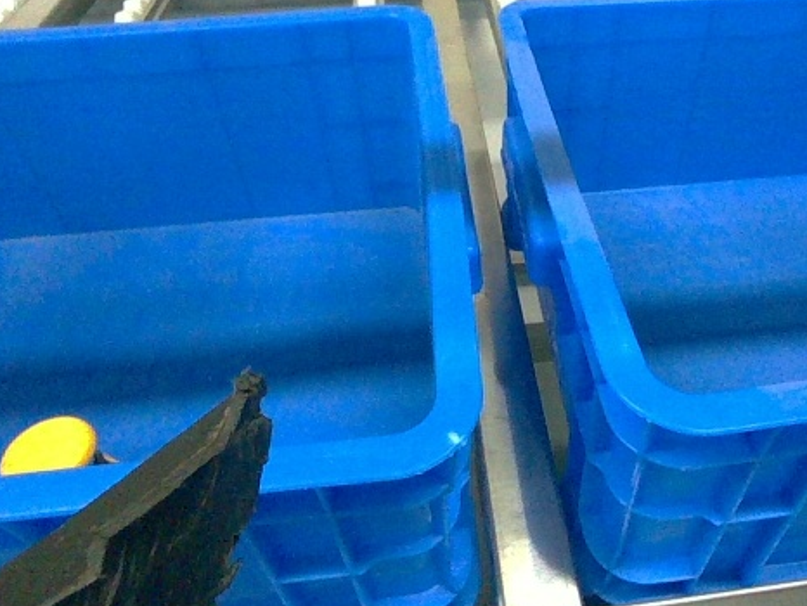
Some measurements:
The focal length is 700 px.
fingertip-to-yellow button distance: 29.0 cm
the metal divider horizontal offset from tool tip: 0.4 cm to the left
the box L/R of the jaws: left
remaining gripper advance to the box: 21.4 cm
